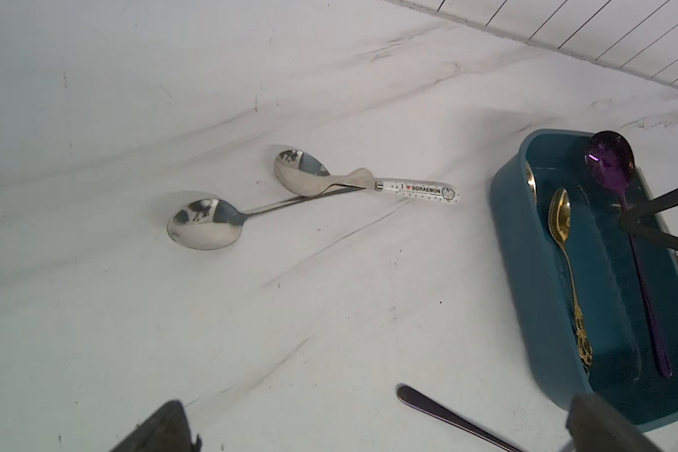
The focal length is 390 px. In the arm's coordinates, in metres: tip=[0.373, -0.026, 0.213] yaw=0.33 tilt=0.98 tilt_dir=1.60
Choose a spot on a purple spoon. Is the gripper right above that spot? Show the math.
Purple spoon: at (610, 157)
Where the gripper would land: (255, 401)
Offset right in the picture ~ 0.289 m
Offset up in the picture ~ 0.191 m
Picture right, in the arm's axes = (cos(yaw), sin(yaw)) = (cos(0.33), sin(0.33)) = (0.946, 0.324)
Picture up, in the arm's axes = (-sin(yaw), cos(yaw)) = (-0.324, 0.946)
Move = offset right * picture right + offset up * picture up = 0.289 * (0.946, 0.324) + 0.191 * (-0.324, 0.946) = (0.212, 0.274) m
Target = tip + move = (0.373, -0.026) + (0.212, 0.274) = (0.585, 0.248) m
Distance to move = sqrt(0.212**2 + 0.274**2) = 0.346 m
Lined up (within 0.02 m)? 0.346 >= 0.02, so no
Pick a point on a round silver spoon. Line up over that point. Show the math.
Round silver spoon: at (204, 221)
Where the gripper would land: (255, 401)
Offset right in the picture ~ -0.050 m
Offset up in the picture ~ 0.104 m
Picture right, in the arm's axes = (cos(yaw), sin(yaw)) = (cos(0.33), sin(0.33)) = (0.946, 0.324)
Picture up, in the arm's axes = (-sin(yaw), cos(yaw)) = (-0.324, 0.946)
Move = offset right * picture right + offset up * picture up = -0.050 * (0.946, 0.324) + 0.104 * (-0.324, 0.946) = (-0.081, 0.082) m
Target = tip + move = (0.373, -0.026) + (-0.081, 0.082) = (0.292, 0.056) m
Distance to move = sqrt((-0.081)**2 + 0.082**2) = 0.115 m
Lined up to begin with (within 0.02 m)? 0.115 >= 0.02, so no
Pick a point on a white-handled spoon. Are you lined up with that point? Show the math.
White-handled spoon: at (415, 192)
Where the gripper would land: (255, 401)
Offset right in the picture ~ 0.122 m
Offset up in the picture ~ 0.159 m
Picture right, in the arm's axes = (cos(yaw), sin(yaw)) = (cos(0.33), sin(0.33)) = (0.946, 0.324)
Picture up, in the arm's axes = (-sin(yaw), cos(yaw)) = (-0.324, 0.946)
Move = offset right * picture right + offset up * picture up = 0.122 * (0.946, 0.324) + 0.159 * (-0.324, 0.946) = (0.064, 0.190) m
Target = tip + move = (0.373, -0.026) + (0.064, 0.190) = (0.437, 0.164) m
Distance to move = sqrt(0.064**2 + 0.190**2) = 0.200 m
Lined up (within 0.02 m)? 0.200 >= 0.02, so no
